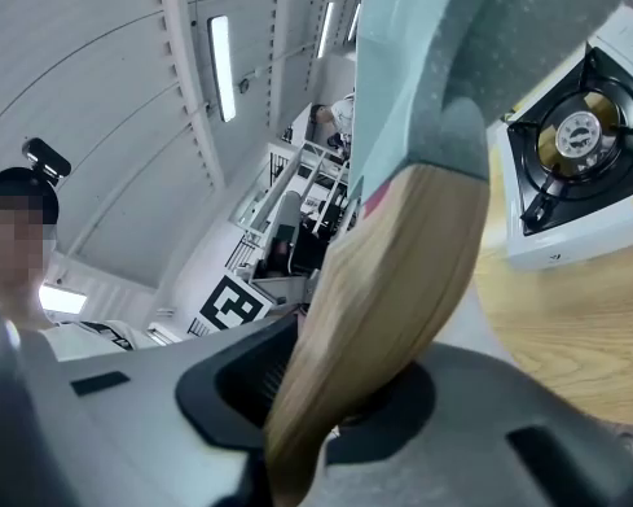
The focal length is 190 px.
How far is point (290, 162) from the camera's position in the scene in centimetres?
324.4

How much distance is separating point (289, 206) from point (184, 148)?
2698mm

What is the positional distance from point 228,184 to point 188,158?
133.6cm

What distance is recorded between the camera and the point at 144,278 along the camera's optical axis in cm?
235.3

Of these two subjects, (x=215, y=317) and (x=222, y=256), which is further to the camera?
(x=222, y=256)

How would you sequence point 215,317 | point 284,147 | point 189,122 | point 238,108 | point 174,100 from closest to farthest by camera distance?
point 215,317 → point 174,100 → point 189,122 → point 238,108 → point 284,147

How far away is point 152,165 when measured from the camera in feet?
5.344

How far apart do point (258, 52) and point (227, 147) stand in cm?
164.8

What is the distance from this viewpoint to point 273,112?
3.483 meters

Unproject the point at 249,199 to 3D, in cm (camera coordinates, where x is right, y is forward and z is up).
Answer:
(-147.5, 399.0, 116.5)

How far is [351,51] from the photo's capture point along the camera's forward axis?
3491 millimetres

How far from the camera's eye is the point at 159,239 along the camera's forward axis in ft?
7.776

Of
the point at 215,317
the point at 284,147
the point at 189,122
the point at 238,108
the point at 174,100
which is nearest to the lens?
the point at 215,317

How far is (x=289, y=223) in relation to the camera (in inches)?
9.37

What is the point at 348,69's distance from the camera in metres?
3.688

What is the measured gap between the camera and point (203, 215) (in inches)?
123.40

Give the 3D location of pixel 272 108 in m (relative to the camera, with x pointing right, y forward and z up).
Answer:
(-0.935, 3.390, 3.063)

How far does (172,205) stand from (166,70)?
5.777 ft

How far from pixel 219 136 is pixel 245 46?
1408mm

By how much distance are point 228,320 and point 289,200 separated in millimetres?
161

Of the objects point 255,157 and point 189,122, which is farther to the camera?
point 255,157

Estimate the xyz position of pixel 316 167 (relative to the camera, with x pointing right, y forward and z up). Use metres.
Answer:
(0.007, 3.255, 1.519)

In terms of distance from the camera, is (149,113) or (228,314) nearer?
(228,314)
